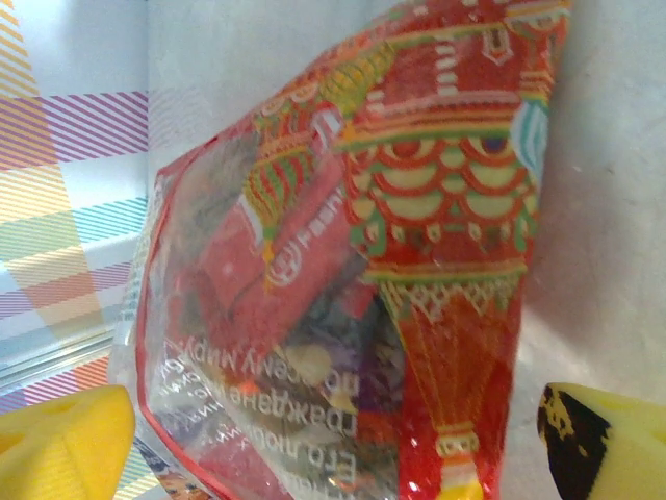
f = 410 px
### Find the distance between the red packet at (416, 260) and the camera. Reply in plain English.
0.075 m.

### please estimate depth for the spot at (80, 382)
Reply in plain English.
Close to 0.857 m.

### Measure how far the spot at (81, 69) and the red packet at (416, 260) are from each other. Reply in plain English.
They're about 0.362 m apart.

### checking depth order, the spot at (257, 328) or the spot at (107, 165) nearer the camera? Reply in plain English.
Going with the spot at (257, 328).

